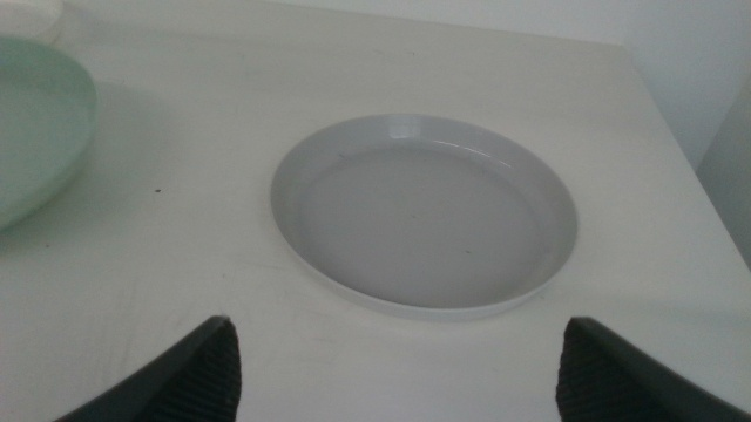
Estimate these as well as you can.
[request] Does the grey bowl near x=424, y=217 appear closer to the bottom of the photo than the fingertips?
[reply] No.
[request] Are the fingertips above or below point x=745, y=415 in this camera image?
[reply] In the camera image, the fingertips are above point x=745, y=415.
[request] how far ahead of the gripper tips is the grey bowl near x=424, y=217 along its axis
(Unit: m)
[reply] Something like 0.206 metres.
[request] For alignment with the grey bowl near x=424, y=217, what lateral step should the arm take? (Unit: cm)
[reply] About 2.4 centimetres to the right, I think.
